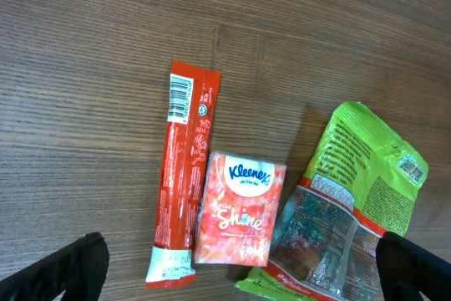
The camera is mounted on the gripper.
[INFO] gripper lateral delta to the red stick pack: 33mm to the left.
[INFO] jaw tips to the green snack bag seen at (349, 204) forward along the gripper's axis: 107mm.
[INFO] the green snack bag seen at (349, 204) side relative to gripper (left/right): Right.
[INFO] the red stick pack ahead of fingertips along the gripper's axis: 119mm.
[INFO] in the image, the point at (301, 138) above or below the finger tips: Above.
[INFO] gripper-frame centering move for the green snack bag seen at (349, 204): 86mm to the right, then 63mm down.
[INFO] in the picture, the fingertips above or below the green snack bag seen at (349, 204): Below.
